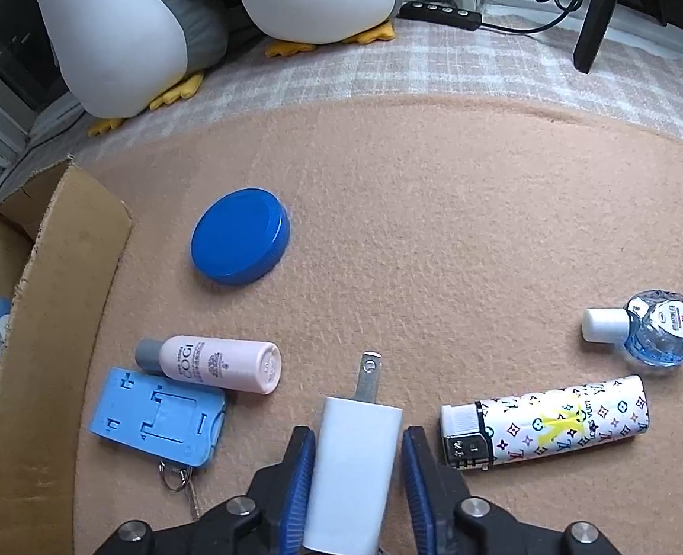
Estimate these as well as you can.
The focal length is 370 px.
(1) Which sits closer to the camera, the spot at pixel column 625, row 393 or the spot at pixel column 588, row 179, in this frame?
Solution: The spot at pixel column 625, row 393.
(2) Distance of the spot at pixel column 504, row 493 relative to the spot at pixel column 664, row 242?
Solution: 14.4 cm.
(3) Estimate the distance between the camera and the spot at pixel column 504, row 493.
Solution: 10.5 cm.
